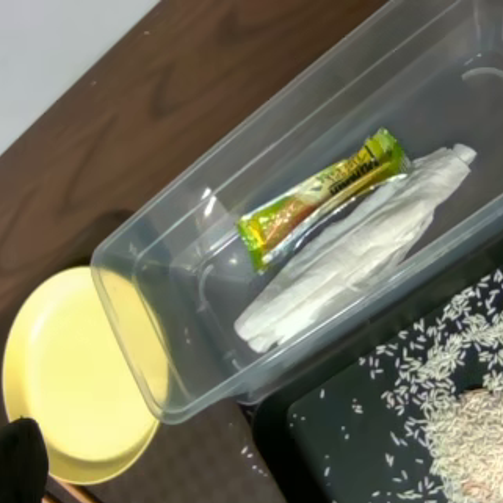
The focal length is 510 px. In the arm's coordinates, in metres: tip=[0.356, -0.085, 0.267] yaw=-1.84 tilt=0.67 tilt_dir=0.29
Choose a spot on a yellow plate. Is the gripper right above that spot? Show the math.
Yellow plate: pixel (69, 386)
Spot straight below the gripper: (445, 379)
Gap right in the image ≈ -0.330 m
Gap up in the image ≈ -0.018 m
Image right, in the arm's axes = (cos(yaw), sin(yaw)) = (cos(-1.84), sin(-1.84)) = (-0.266, -0.964)
Image up, in the arm's axes = (-sin(yaw), cos(yaw)) = (0.964, -0.266)
Move = gap right * image right + gap up * image up = -0.330 * (-0.266, -0.964) + (-0.018) * (0.964, -0.266) = (0.070, 0.323) m
New position = tip + move = (0.356, -0.085) + (0.070, 0.323) = (0.426, 0.238) m
Length of the move = sqrt(0.070^2 + 0.323^2) = 0.330 m
Lined up (within 0.02 m)? 0.330 >= 0.02, so no
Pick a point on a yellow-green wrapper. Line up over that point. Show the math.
Yellow-green wrapper: pixel (379, 162)
Spot straight below the gripper: (445, 379)
Gap right in the image ≈ -0.038 m
Gap up in the image ≈ 0.148 m
Image right, in the arm's axes = (cos(yaw), sin(yaw)) = (cos(-1.84), sin(-1.84)) = (-0.266, -0.964)
Image up, in the arm's axes = (-sin(yaw), cos(yaw)) = (0.964, -0.266)
Move = gap right * image right + gap up * image up = -0.038 * (-0.266, -0.964) + 0.148 * (0.964, -0.266) = (0.153, -0.003) m
New position = tip + move = (0.356, -0.085) + (0.153, -0.003) = (0.509, -0.088) m
Length of the move = sqrt(0.153^2 + (-0.003)^2) = 0.153 m
Lined up to begin with (within 0.02 m)? 0.153 >= 0.02, so no
